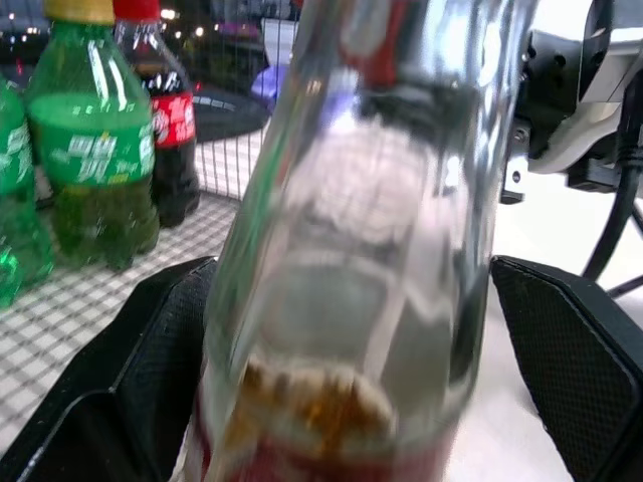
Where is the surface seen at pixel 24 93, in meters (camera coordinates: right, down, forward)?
(-0.160, -0.079, 0.212)

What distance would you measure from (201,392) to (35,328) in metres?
0.195

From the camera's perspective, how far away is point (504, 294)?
93mm

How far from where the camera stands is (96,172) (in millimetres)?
220

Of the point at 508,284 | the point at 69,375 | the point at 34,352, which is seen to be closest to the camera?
the point at 69,375

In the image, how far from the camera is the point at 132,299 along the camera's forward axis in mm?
72

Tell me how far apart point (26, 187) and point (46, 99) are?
48 mm

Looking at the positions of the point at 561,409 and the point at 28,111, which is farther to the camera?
the point at 28,111

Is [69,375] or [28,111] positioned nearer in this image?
[69,375]

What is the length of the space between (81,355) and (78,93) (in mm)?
198

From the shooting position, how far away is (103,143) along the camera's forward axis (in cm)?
21.5

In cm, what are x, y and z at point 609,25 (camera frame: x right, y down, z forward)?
(10.5, -7.9, 14.6)

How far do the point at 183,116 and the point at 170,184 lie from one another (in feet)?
0.162

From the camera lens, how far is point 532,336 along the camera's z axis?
80mm

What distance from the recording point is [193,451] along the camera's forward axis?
6.7cm

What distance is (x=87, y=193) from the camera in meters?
0.227

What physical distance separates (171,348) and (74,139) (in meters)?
0.191

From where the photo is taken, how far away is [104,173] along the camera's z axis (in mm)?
222

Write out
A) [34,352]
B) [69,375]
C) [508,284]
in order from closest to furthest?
[69,375]
[508,284]
[34,352]

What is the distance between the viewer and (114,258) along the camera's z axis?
25.5 centimetres

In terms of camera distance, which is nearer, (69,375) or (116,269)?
(69,375)

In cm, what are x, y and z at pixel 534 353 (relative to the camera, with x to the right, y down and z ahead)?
(4.2, 2.3, 8.0)

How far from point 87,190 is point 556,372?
0.785 ft
